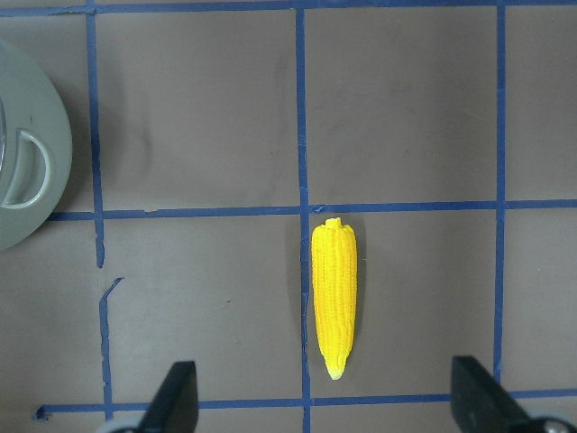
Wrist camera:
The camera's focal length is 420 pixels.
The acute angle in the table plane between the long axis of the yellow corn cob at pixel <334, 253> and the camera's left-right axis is 89 deg.
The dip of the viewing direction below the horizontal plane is 86 deg.
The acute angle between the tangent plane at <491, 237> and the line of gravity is 90 deg.
